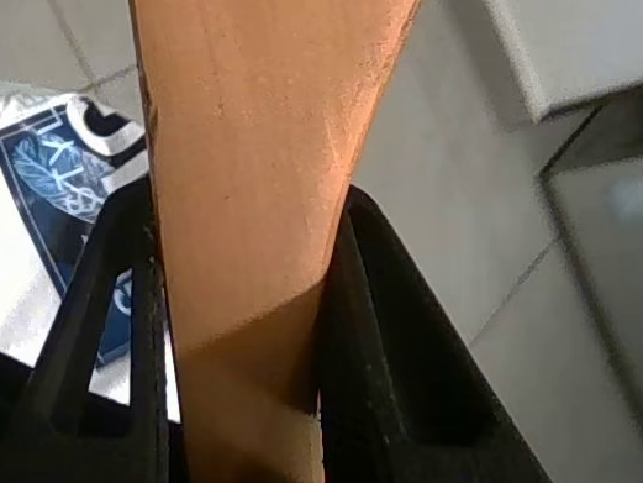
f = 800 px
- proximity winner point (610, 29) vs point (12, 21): Point (12, 21).
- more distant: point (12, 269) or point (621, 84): Point (621, 84).
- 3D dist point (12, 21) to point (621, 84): 3ft.
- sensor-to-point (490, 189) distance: 5ft.
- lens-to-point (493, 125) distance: 5ft.
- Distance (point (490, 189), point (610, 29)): 1ft.
